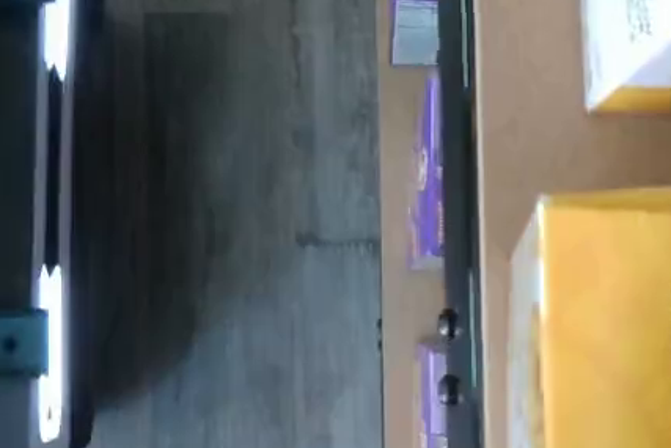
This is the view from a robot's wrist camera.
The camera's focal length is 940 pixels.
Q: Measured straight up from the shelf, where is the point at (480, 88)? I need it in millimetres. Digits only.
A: 0
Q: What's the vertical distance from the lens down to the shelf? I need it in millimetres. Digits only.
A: 250
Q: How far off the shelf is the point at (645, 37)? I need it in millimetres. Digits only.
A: 55
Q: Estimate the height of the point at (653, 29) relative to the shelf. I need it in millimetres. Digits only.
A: 61
